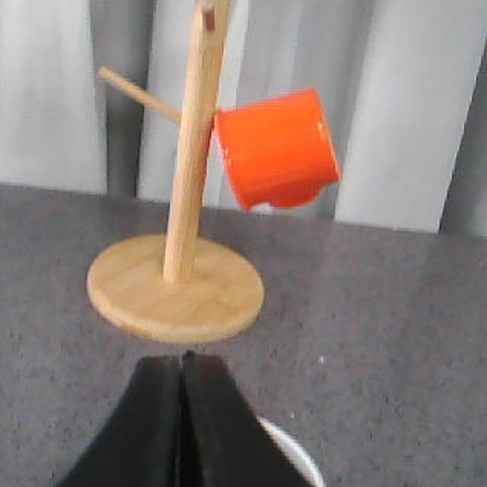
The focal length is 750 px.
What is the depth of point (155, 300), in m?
0.530
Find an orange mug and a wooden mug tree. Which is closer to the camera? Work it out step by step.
Orange mug: at (276, 143), depth ≈ 47.2 cm
Wooden mug tree: at (173, 288), depth ≈ 54.6 cm
Depths: 47.2 < 54.6
Closer to the camera: orange mug
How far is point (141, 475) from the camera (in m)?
0.079
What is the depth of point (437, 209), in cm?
67.3
